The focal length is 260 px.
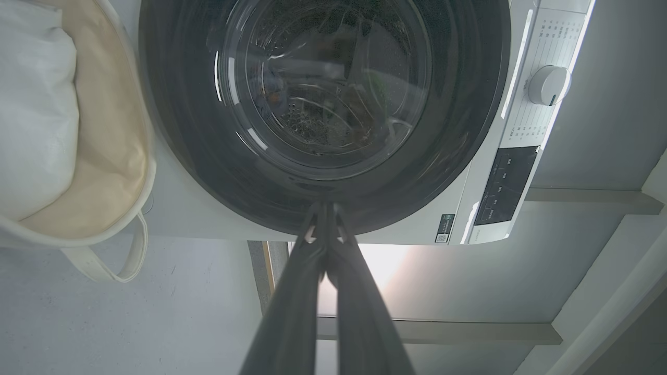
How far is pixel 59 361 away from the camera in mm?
445

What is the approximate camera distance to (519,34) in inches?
12.40

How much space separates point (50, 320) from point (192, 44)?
0.55 meters

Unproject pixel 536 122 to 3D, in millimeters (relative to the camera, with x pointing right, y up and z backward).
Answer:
(301, 86, -367)

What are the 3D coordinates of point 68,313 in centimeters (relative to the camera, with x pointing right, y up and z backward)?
(-50.6, -25.6, -46.4)

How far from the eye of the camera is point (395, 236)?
447 millimetres

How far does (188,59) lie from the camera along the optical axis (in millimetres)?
333

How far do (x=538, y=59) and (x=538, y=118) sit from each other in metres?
0.08

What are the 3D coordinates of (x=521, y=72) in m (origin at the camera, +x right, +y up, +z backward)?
(0.257, 0.148, -0.338)

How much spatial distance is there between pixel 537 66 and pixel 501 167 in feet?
0.50

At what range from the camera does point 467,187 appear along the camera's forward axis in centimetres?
42.7

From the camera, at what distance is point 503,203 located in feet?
1.41

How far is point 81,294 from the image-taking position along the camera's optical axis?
0.49 metres

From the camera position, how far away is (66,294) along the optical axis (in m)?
0.46

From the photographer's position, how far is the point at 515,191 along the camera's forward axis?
0.42 meters

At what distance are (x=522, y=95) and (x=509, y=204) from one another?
0.18 m
